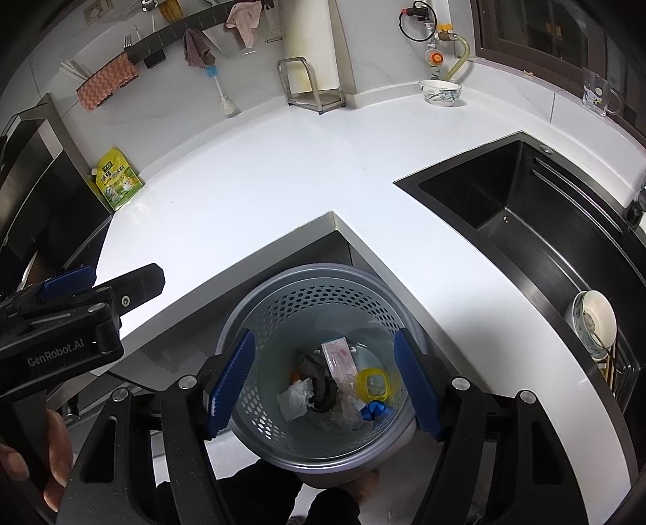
How far does the camera sit from the grey perforated trash bin at pixel <319, 275>, in cm? Tell me briefly. About 34.3 cm from the camera.
How far away does the pink-white packet at pixel <339, 358> sit from the point where this was shot, in cm? Tell me briefly. Maybe 48.1 cm.
Which one is more distant from the lens: the dark scrap at pixel <319, 376> or the white L-shaped counter at pixel <250, 190>? Tell me briefly. Probably the dark scrap.
